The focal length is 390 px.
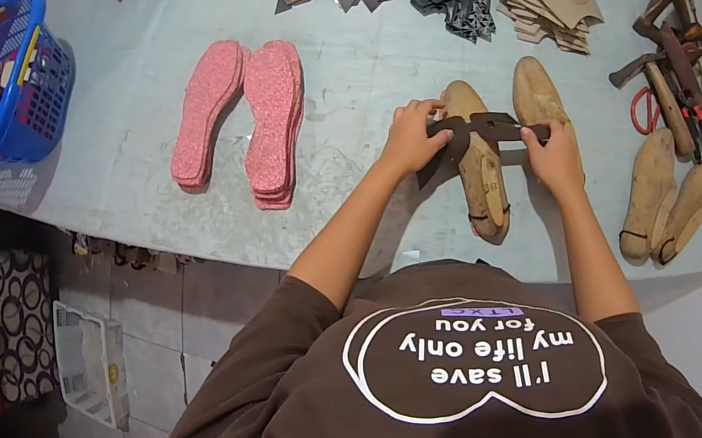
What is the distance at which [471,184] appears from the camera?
20.81 inches

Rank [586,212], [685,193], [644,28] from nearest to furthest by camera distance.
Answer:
[586,212] < [685,193] < [644,28]

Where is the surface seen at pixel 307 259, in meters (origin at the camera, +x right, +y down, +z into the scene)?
(-0.046, 0.043, 0.409)

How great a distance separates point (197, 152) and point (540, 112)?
0.55 meters

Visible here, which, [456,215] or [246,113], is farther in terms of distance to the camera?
[246,113]

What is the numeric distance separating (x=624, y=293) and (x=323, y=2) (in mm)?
673

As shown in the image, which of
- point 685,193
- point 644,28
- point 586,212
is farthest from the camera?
point 644,28

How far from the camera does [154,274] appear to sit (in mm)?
1353

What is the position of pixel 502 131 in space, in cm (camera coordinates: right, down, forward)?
(23.6, -13.7, 56.6)

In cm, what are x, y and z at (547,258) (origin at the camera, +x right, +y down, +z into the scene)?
(29.4, 6.6, 53.8)

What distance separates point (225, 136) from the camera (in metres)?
0.63

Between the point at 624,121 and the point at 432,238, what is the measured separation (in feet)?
1.32

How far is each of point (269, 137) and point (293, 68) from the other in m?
0.12

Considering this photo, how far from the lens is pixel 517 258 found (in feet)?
1.77

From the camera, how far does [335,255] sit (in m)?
0.41

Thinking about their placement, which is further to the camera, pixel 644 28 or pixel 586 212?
pixel 644 28

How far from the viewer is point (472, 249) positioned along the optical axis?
1.821ft

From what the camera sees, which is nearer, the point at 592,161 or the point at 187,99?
the point at 592,161

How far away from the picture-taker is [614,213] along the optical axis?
533 mm

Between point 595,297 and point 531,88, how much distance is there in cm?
34.9

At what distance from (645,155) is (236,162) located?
0.69m

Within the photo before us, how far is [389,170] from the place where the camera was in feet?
1.54

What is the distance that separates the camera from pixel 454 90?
1.835 ft
